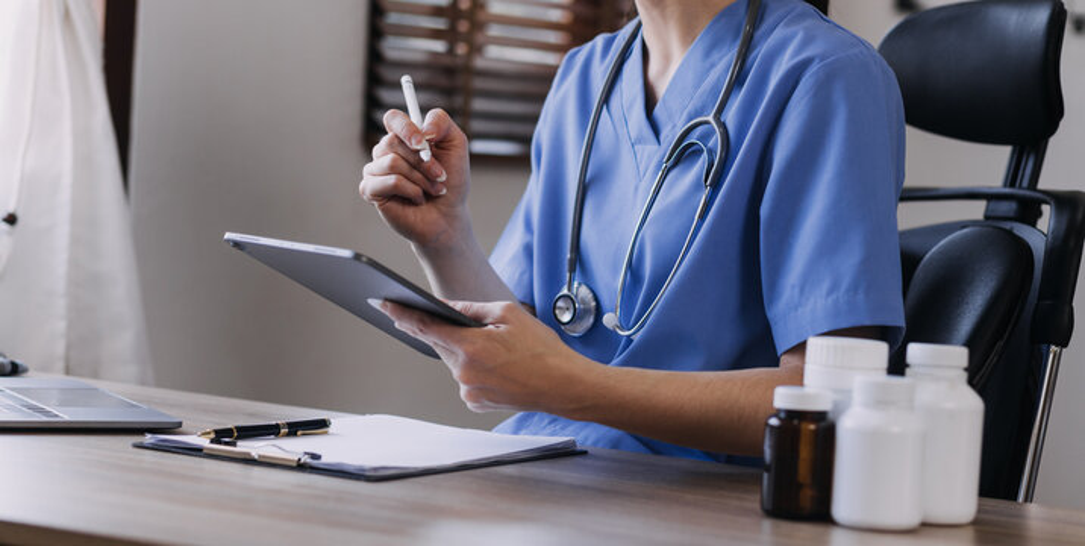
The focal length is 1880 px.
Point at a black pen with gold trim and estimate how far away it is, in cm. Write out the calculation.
Position in the image: (268, 429)
Edges: (197, 434), (331, 425)
Span in pixels = √((331 − 197)² + (434 − 425)²) = 134 px
True span ≈ 9.4 cm
Depth = focal length × true span ÷ span in pixels = 1880 × 9.4 ÷ 134 = 131.9 cm
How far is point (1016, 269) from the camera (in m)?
1.467
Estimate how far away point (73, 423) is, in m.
1.324
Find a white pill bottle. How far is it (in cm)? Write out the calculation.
Position in the image: (947, 431)
Edges: (938, 345), (956, 524)
Span in pixels = √((956 − 938)² + (524 − 345)²) = 180 px
True span ≈ 10.9 cm
Depth = focal length × true span ÷ span in pixels = 1880 × 10.9 ÷ 180 = 113.8 cm
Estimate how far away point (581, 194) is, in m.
1.581
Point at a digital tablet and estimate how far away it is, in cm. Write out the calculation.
Position in the image: (347, 281)
Edges: (226, 235), (475, 326)
Span in pixels = √((475 − 226)² + (326 − 235)²) = 265 px
True span ≈ 17.9 cm
Depth = focal length × true span ÷ span in pixels = 1880 × 17.9 ÷ 265 = 127.0 cm
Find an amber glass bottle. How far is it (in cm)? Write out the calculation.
Position in the image: (799, 455)
Edges: (794, 517), (802, 387)
Span in pixels = √((802 − 794)² + (517 − 387)²) = 130 px
True span ≈ 7.8 cm
Depth = focal length × true span ÷ span in pixels = 1880 × 7.8 ÷ 130 = 112.8 cm
